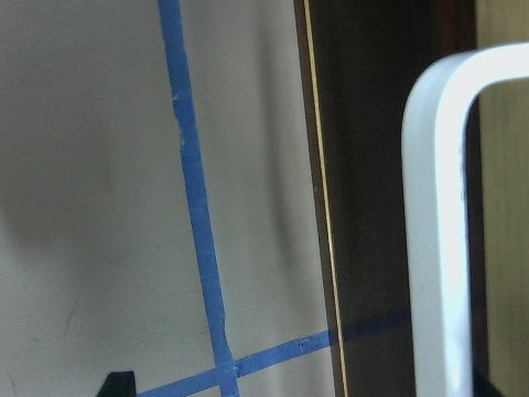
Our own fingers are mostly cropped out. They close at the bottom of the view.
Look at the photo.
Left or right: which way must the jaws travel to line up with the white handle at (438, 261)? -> right
